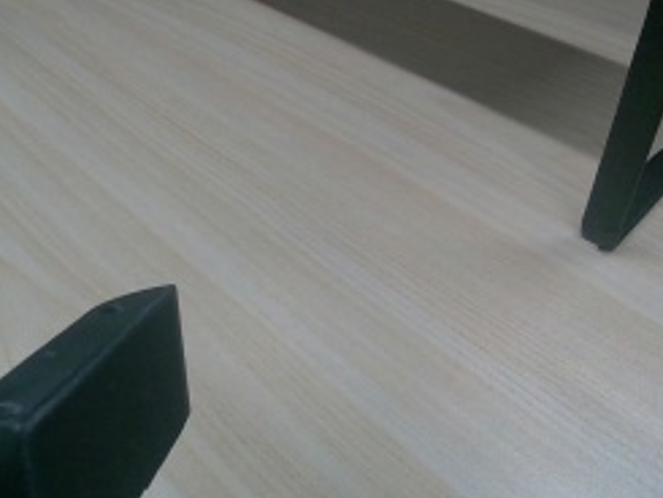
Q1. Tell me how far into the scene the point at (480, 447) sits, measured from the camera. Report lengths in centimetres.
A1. 15.9

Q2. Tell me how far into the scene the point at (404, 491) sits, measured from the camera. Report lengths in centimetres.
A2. 15.1

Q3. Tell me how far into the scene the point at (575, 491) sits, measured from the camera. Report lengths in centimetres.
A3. 14.8

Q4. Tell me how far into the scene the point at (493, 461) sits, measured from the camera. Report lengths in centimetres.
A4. 15.6

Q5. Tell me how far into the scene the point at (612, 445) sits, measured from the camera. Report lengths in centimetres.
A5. 15.6

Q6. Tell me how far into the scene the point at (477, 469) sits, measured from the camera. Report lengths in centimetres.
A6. 15.4

